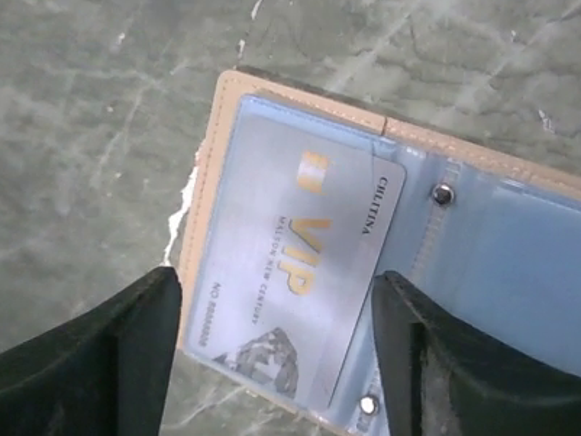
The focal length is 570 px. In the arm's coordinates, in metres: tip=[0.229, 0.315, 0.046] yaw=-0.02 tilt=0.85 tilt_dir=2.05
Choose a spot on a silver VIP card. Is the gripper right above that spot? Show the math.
Silver VIP card: pixel (294, 267)
Where the gripper would land: (331, 254)
Error right in the image ≈ -0.012 m
Error up in the image ≈ -0.005 m
Image right, in the arm's axes = (cos(yaw), sin(yaw)) = (cos(-0.02), sin(-0.02)) = (1.000, -0.020)
Image up, in the arm's axes = (-sin(yaw), cos(yaw)) = (0.020, 1.000)
Move = error right * image right + error up * image up = -0.012 * (1.000, -0.020) + (-0.005) * (0.020, 1.000) = (-0.012, -0.005) m
Target = tip + move = (0.229, 0.315) + (-0.012, -0.005) = (0.217, 0.310) m
Distance to move = sqrt((-0.012)^2 + (-0.005)^2) = 0.013 m
Lined up (within 0.02 m)? 0.013 < 0.02, so yes
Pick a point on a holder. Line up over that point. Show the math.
Holder: pixel (548, 275)
Where the gripper would land: (331, 254)
Error right in the image ≈ 0.061 m
Error up in the image ≈ 0.001 m
Image right, in the arm's axes = (cos(yaw), sin(yaw)) = (cos(-0.02), sin(-0.02)) = (1.000, -0.020)
Image up, in the arm's axes = (-sin(yaw), cos(yaw)) = (0.020, 1.000)
Move = error right * image right + error up * image up = 0.061 * (1.000, -0.020) + 0.001 * (0.020, 1.000) = (0.061, 0.000) m
Target = tip + move = (0.229, 0.315) + (0.061, 0.000) = (0.290, 0.315) m
Distance to move = sqrt(0.061^2 + 0.000^2) = 0.061 m
Already lined up (within 0.02 m)? 0.061 >= 0.02, so no
